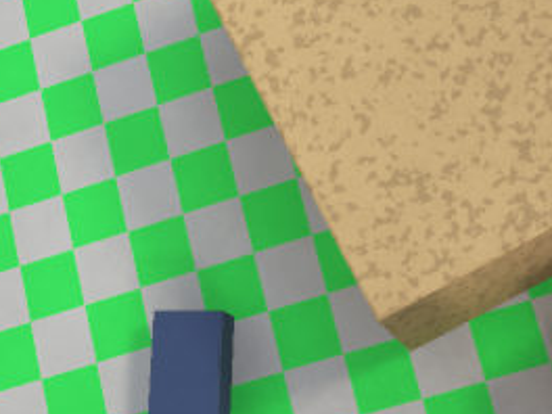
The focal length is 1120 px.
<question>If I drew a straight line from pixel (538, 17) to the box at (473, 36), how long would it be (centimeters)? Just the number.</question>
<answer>1.5</answer>
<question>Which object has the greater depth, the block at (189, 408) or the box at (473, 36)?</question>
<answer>block</answer>
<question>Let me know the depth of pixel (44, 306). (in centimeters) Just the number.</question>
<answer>33.4</answer>
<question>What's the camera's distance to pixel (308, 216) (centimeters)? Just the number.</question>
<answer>32.1</answer>
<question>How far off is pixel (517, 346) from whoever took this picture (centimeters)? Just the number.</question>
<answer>29.7</answer>
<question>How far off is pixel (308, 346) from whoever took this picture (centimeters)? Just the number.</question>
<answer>31.1</answer>
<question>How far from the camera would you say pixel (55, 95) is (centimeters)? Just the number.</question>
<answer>35.0</answer>
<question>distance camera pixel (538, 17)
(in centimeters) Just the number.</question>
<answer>25.6</answer>
